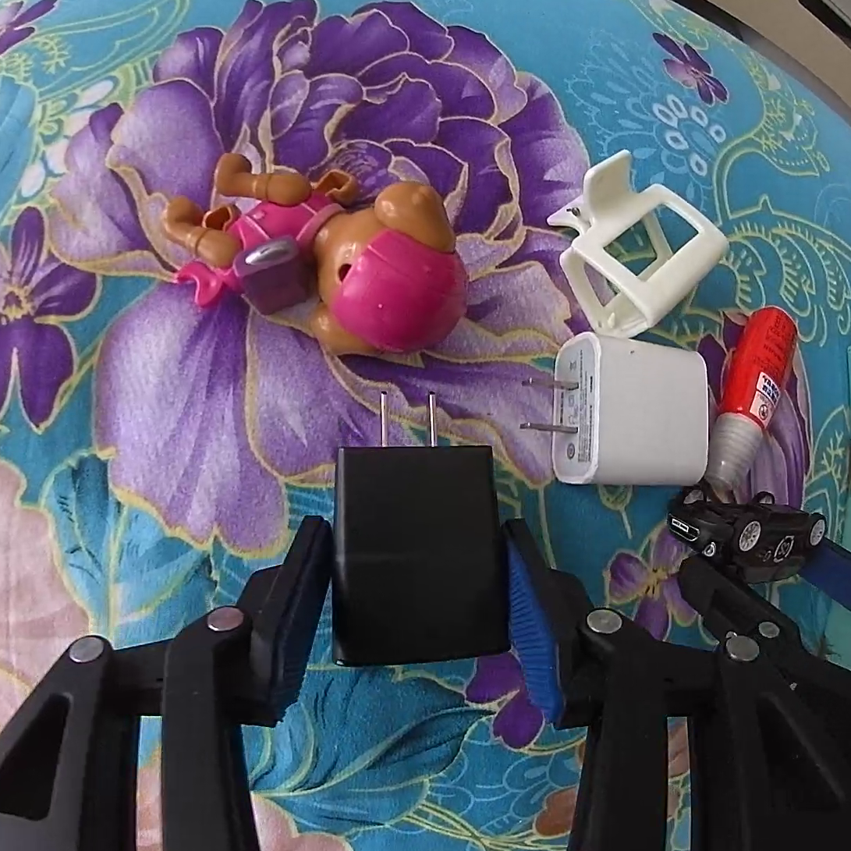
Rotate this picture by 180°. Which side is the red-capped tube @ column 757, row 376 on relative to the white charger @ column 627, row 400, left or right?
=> Left
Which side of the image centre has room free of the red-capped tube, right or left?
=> Left
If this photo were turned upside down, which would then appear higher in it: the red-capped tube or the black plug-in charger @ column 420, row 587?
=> The black plug-in charger
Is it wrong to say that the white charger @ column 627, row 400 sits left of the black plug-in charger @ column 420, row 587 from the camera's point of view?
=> Yes
